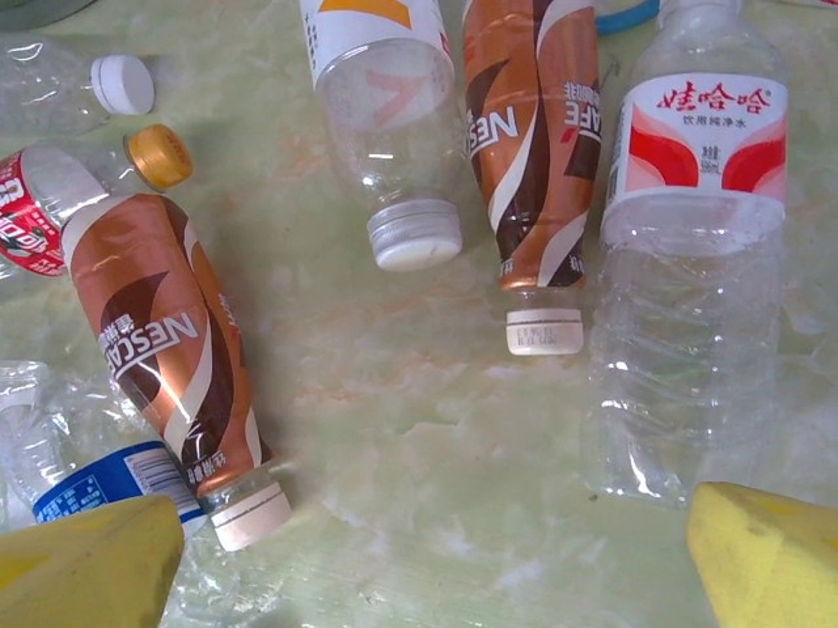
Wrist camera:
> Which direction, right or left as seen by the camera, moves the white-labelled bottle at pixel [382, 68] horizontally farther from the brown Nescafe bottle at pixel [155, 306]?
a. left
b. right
b. right
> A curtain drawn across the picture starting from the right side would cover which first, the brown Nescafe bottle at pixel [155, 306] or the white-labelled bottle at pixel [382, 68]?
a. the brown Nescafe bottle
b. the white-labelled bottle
b. the white-labelled bottle
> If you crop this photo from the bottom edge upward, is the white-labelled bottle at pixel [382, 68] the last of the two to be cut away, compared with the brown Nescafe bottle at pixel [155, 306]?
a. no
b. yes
b. yes
